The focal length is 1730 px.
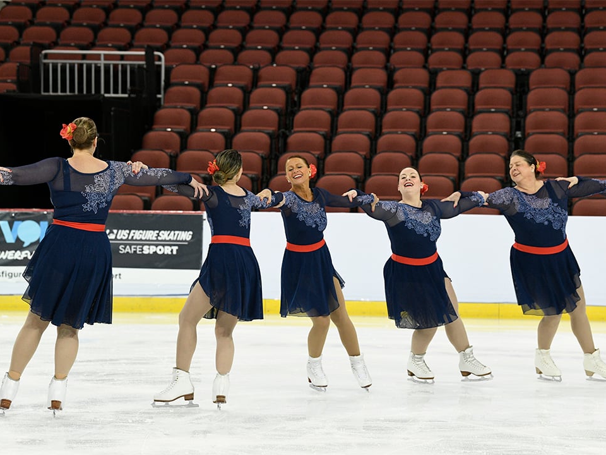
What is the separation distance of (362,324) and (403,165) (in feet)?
12.0

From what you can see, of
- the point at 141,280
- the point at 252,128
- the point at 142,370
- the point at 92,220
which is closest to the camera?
the point at 92,220

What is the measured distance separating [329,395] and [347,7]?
718 inches

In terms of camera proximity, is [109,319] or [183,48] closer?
[109,319]

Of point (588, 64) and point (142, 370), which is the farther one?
point (588, 64)

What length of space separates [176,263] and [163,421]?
32.3 ft

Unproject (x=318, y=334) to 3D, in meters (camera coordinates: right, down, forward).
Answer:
(0.09, 0.63, 10.11)

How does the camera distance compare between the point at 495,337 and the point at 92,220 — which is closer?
the point at 92,220

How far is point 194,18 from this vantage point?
2737cm

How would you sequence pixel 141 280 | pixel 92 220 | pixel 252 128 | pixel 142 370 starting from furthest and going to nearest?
pixel 252 128, pixel 141 280, pixel 142 370, pixel 92 220

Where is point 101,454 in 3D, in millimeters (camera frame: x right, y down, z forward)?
(-797, 896, 6823)

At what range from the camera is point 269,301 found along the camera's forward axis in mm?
17954

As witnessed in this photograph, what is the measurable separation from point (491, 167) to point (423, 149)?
134 centimetres

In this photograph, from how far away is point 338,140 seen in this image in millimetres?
21061

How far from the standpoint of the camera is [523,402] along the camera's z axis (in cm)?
929

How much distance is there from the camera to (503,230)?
17.5 m

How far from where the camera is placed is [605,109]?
2160 cm

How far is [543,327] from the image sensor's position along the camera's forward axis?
437 inches

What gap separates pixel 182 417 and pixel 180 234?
9.76 m

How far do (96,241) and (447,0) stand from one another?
63.7ft

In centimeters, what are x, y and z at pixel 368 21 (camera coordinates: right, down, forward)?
(101, -314, 2640)

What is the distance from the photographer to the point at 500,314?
17.5 m

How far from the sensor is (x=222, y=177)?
29.8ft
